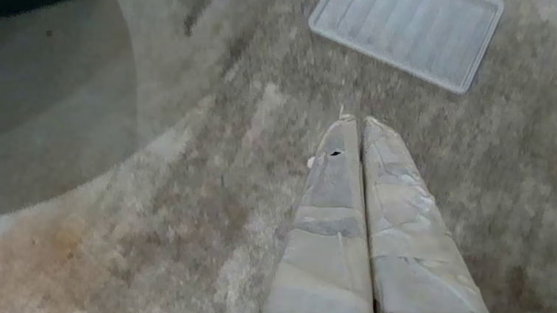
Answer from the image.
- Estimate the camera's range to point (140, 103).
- 29.8 inches
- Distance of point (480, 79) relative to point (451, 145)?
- 4.7 inches
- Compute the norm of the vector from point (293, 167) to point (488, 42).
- 14.5 inches
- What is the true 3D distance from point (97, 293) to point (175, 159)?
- 8.4 inches
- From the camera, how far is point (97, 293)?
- 26.4 inches
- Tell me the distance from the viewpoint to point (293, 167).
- 27.5 inches
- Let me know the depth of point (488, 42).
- 28.8 inches
